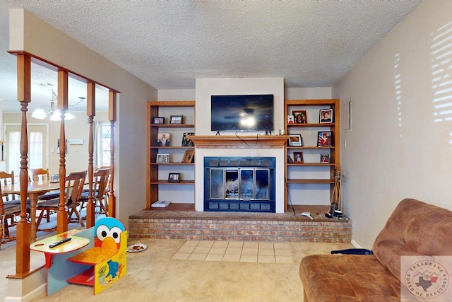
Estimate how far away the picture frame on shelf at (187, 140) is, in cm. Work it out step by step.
Endpoints: (188, 132), (188, 146)
Physical size ≈ 25.9 cm
Apparent size = 146 - 132 = 14 px
Focal length ≈ 250 px
Depth = focal length · physical size / apparent size = 250 · 25.9 / 14 = 462.5 cm
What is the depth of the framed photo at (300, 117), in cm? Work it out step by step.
Endpoints: (292, 114), (306, 114)
Physical size ≈ 26.1 cm
Apparent size = 306 - 292 = 14 px
Depth = focal length · physical size / apparent size = 250 · 26.1 / 14 = 466.1 cm
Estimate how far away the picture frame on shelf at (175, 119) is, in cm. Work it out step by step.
Endpoints: (169, 119), (183, 119)
Physical size ≈ 24.7 cm
Apparent size = 183 - 169 = 14 px
Depth = focal length · physical size / apparent size = 250 · 24.7 / 14 = 441.1 cm
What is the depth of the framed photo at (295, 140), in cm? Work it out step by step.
Endpoints: (288, 140), (302, 140)
Physical size ≈ 24.5 cm
Apparent size = 302 - 288 = 14 px
Depth = focal length · physical size / apparent size = 250 · 24.5 / 14 = 437.5 cm
